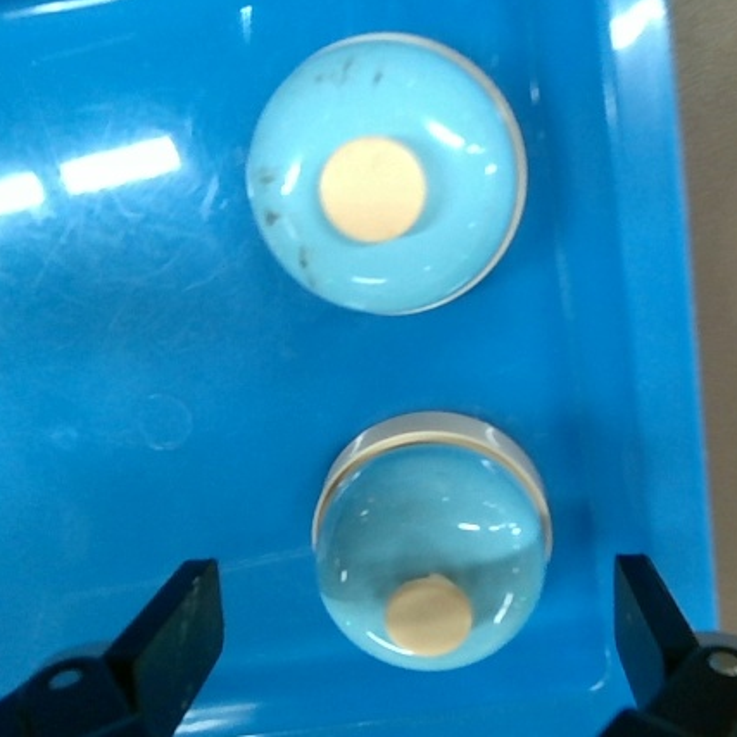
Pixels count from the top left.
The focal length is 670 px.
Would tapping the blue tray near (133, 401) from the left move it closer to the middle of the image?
yes
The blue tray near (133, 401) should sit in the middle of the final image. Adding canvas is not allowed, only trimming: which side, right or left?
right
